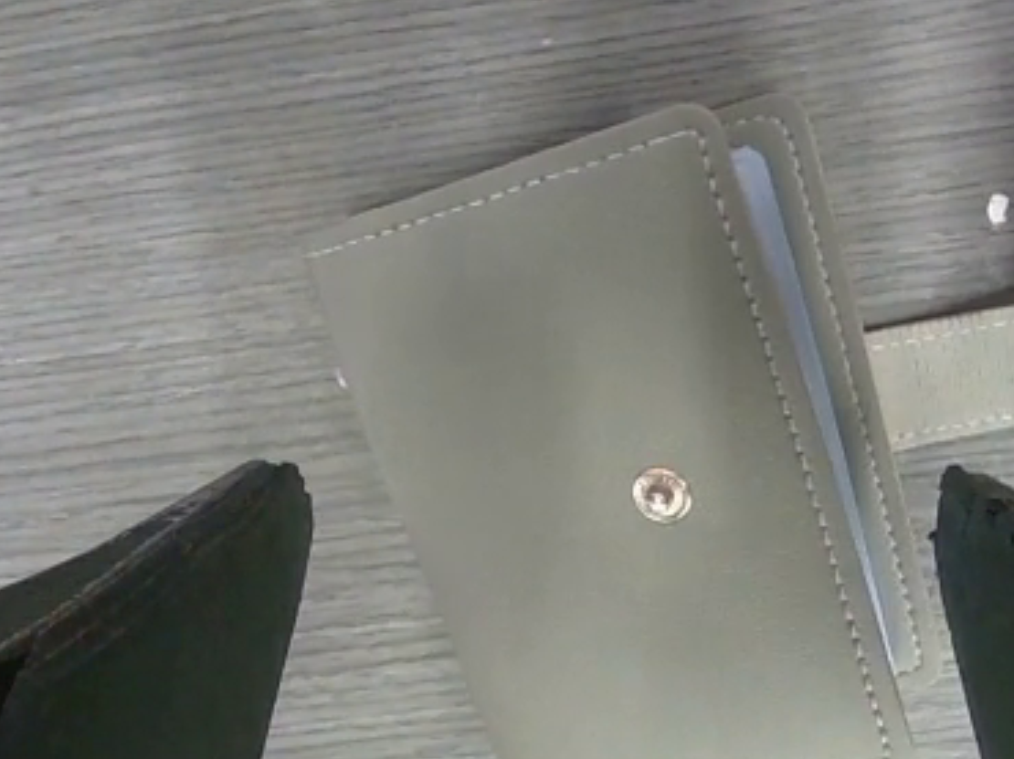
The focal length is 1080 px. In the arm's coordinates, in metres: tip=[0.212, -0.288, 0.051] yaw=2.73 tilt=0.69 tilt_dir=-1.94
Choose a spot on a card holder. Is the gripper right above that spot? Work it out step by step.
Card holder: at (601, 349)
Where the gripper would land: (623, 477)
Offset right in the image: about -0.003 m
Offset up in the image: about 0.019 m
Image right, in the arm's axes = (cos(yaw), sin(yaw)) = (cos(2.73), sin(2.73)) = (-0.916, 0.400)
Image up, in the arm's axes = (-sin(yaw), cos(yaw)) = (-0.400, -0.916)
Move = offset right * image right + offset up * image up = -0.003 * (-0.916, 0.400) + 0.019 * (-0.400, -0.916) = (-0.005, -0.019) m
Goal = tip + move = (0.212, -0.288) + (-0.005, -0.019) = (0.207, -0.307) m
Distance to move = sqrt((-0.005)^2 + (-0.019)^2) = 0.01965 m
Lined up (within 0.02 m)? 0.01965 < 0.02, so yes
